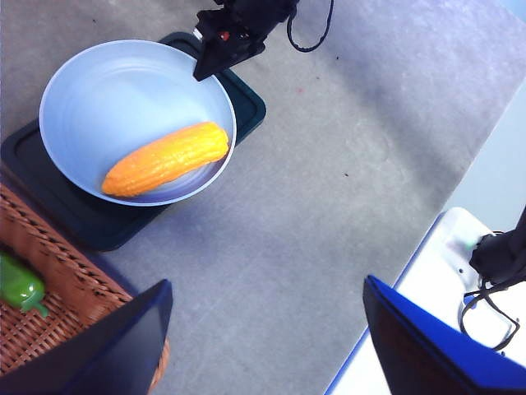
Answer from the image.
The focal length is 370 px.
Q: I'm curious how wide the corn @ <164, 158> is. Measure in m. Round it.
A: Approximately 0.05 m.
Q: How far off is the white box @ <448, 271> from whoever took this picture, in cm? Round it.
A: The white box @ <448, 271> sits about 48 cm away.
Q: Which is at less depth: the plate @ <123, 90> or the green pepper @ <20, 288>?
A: The green pepper is closest.
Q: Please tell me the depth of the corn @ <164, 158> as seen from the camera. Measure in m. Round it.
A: It's 0.39 m away.
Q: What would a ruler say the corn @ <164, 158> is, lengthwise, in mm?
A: Best guess, 144 mm.
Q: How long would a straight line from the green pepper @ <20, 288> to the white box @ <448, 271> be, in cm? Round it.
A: It comes to 47 cm.
